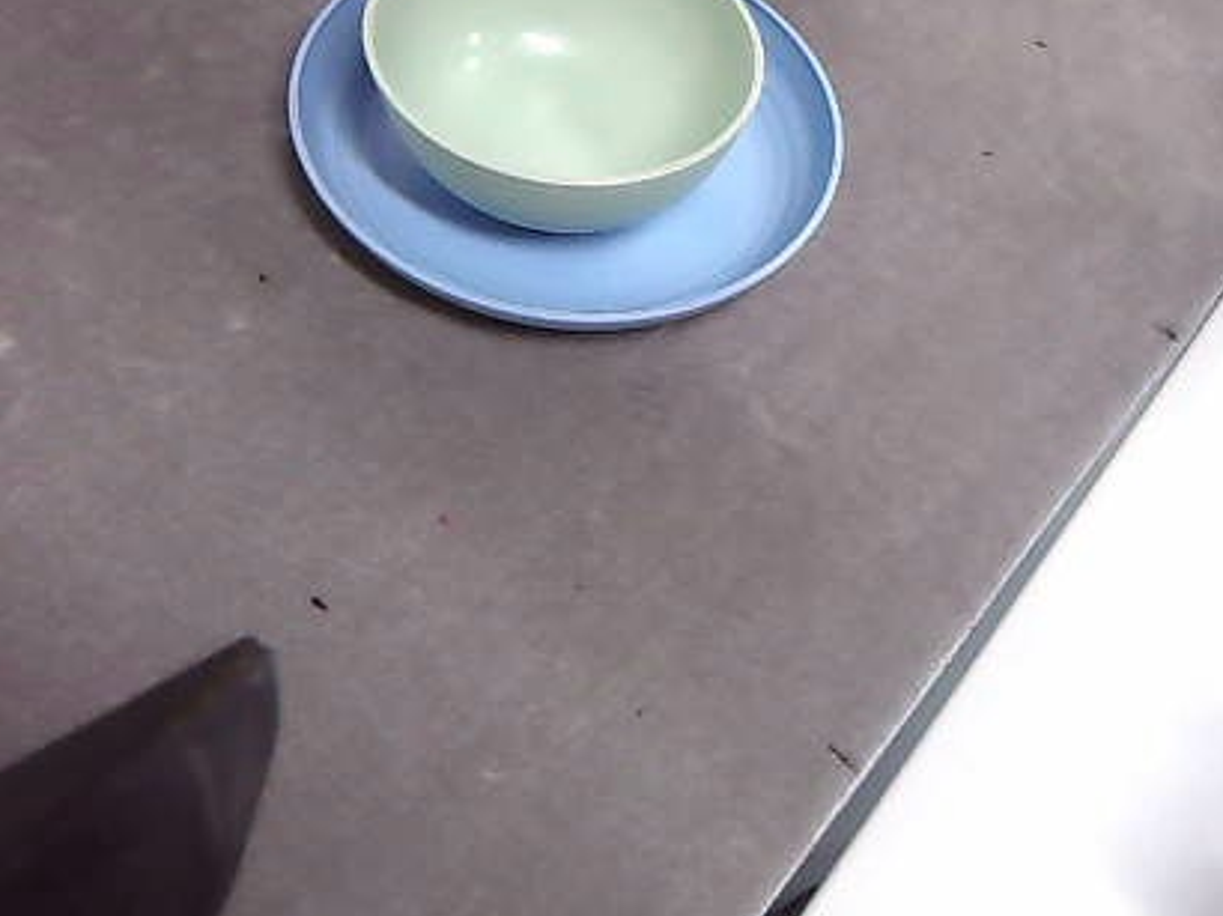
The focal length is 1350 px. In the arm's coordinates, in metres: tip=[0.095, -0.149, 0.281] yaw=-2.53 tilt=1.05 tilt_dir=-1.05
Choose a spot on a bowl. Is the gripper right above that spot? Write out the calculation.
Bowl: at (559, 61)
Where the gripper would land: below the image
Gap right in the image ≈ -0.053 m
Gap up in the image ≈ 0.363 m
Image right, in the arm's axes = (cos(yaw), sin(yaw)) = (cos(-2.53), sin(-2.53)) = (-0.819, -0.574)
Image up, in the arm's axes = (-sin(yaw), cos(yaw)) = (0.574, -0.819)
Move = gap right · image right + gap up · image up = -0.053 · (-0.819, -0.574) + 0.363 · (0.574, -0.819) = (0.252, -0.267) m
New position = tip + move = (0.095, -0.149) + (0.252, -0.267) = (0.347, -0.416) m
Distance to move = √(0.252² + (-0.267)²) = 0.367 m
Lined up (within 0.02 m)? 0.367 ≥ 0.02, so no
